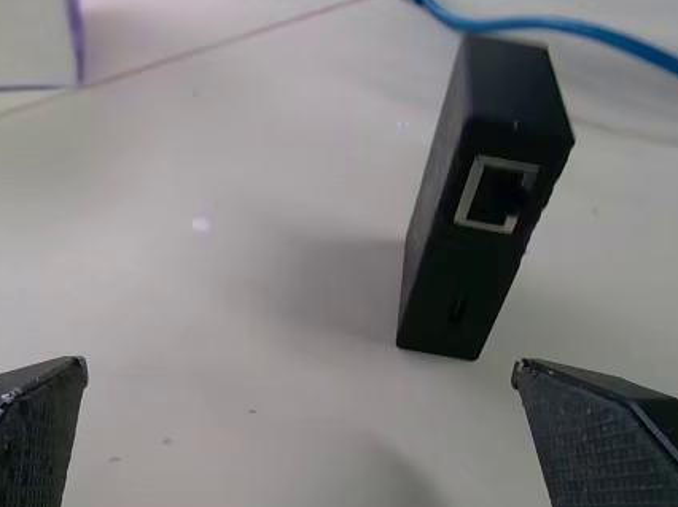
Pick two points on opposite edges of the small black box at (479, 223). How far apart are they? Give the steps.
Physical size ~ 7.2 cm
Edge pixels: (443, 353), (530, 44)
Size in pixels = sqrt((530 - 443)**2 + (353 - 44)**2) = 321 px
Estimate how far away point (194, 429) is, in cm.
12.9
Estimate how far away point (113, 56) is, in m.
0.26
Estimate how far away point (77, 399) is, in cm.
9.9
